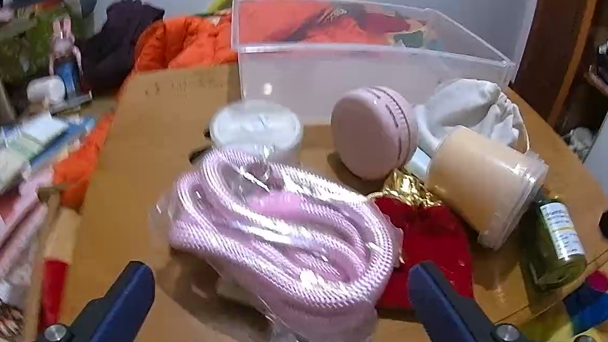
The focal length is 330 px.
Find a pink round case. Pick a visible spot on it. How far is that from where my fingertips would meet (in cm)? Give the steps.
Where the fingertips would meet: pixel (281, 258), depth ≈ 13.1 cm
Pink round case: pixel (371, 130), depth ≈ 19.3 cm
Ahead = object depth - fingertip depth = 19.3 - 13.1 = 6.2 cm
Right of the fingertips ≈ 5.5 cm
Down from the fingertips ≈ -6.1 cm
Distance = sqrt(ahead^2 + right^2 + down^2) = sqrt(6.2^2 + 5.5^2 + (-6.1)^2) = 10.3 cm
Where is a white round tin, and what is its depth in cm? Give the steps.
Location: (255, 128)
Opposite edges: (212, 117), (302, 138)
Apparent size = sqrt((302 - 212)^2 + (138 - 117)^2) = 92 px
Real size ≈ 6.4 cm
Depth = focal length * real size / apparent size = 330 * 6.4 / 92 = 23.0 cm
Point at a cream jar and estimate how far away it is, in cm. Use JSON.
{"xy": [485, 178], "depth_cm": 16.0}
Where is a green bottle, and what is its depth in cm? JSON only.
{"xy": [551, 241], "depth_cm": 14.6}
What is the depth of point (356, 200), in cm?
15.3
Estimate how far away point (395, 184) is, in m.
0.20
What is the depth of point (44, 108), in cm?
83.3
